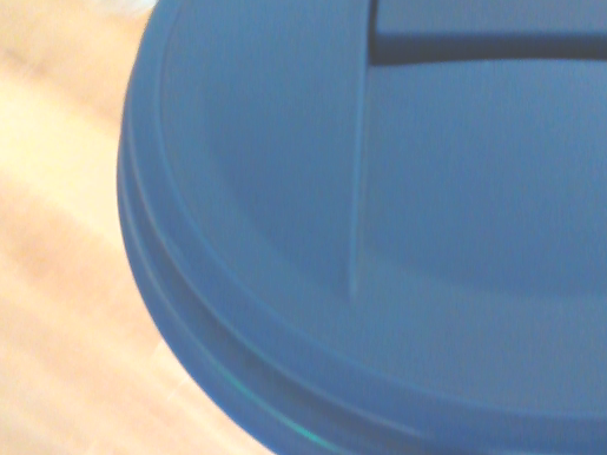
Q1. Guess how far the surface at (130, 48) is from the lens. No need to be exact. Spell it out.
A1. Forty-three centimetres.

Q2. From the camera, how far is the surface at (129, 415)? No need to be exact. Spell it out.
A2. Forty centimetres.

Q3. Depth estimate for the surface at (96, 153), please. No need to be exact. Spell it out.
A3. Forty-two centimetres.

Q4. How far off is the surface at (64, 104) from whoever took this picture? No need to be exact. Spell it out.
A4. Forty-three centimetres.

